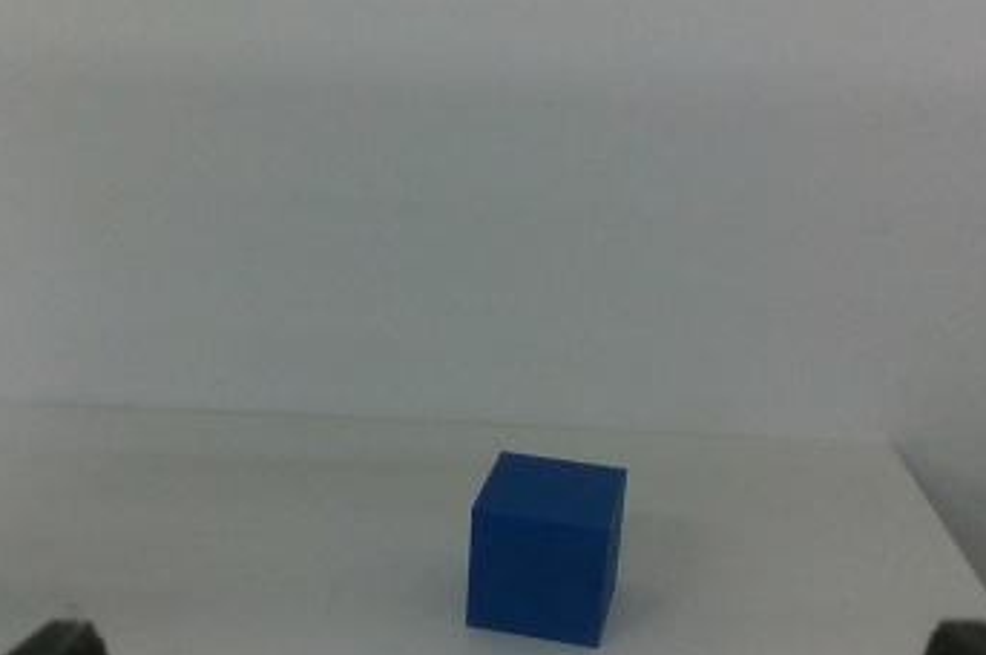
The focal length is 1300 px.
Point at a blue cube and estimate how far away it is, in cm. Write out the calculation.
Pixel: (550, 501)
Edges: (530, 635), (555, 461)
Apparent size = sqrt((555 - 530)^2 + (635 - 461)^2) = 176 px
True size ≈ 6.6 cm
Depth = focal length * true size / apparent size = 1300 * 6.6 / 176 = 48.8 cm
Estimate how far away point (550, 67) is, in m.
0.591
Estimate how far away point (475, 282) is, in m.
0.633
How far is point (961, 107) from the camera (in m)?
0.589
